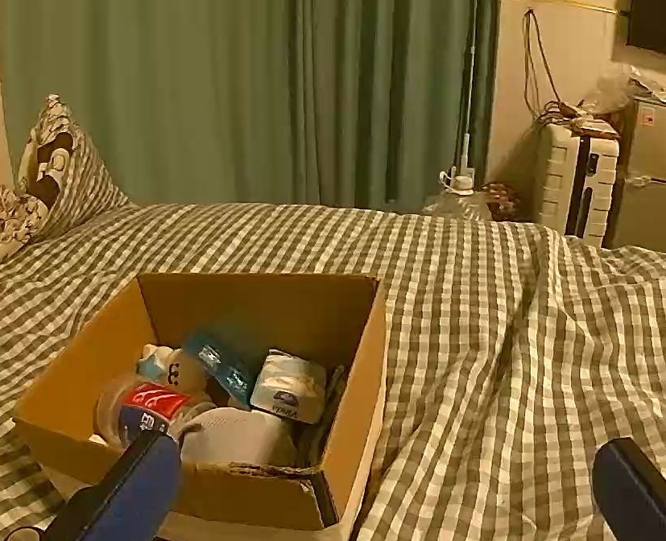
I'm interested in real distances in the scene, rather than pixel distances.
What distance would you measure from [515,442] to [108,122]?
1177 millimetres

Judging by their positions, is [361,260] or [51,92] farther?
[51,92]

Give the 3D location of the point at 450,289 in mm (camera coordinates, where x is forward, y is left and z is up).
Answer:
(503, -121, -19)

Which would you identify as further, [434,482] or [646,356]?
[646,356]

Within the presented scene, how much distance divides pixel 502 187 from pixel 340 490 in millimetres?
1912

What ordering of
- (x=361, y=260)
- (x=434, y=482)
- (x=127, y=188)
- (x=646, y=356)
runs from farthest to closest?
(x=127, y=188) → (x=361, y=260) → (x=646, y=356) → (x=434, y=482)

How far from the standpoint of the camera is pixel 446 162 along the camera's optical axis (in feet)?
7.391

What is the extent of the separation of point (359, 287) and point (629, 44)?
2.054 metres

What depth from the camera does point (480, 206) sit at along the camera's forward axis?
5.506 feet

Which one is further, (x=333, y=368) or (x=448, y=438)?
(x=333, y=368)

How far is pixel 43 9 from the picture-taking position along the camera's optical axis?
2.720 ft

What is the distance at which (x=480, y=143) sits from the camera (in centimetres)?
214.3

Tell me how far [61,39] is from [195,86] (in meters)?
0.590

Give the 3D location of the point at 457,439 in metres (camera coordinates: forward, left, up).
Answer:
(0.343, -0.090, -0.125)

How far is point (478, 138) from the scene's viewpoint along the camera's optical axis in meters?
2.142

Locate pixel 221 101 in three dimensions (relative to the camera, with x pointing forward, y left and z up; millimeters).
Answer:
(1639, 395, 589)

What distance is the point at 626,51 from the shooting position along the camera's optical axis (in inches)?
67.71

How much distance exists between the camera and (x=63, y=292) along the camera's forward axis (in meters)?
0.544

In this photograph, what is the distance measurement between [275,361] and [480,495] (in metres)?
0.186

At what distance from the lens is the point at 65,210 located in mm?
653

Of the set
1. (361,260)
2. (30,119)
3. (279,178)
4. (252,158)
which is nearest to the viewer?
(361,260)

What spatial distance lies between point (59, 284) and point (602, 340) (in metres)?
0.608

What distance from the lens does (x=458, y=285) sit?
0.509 meters
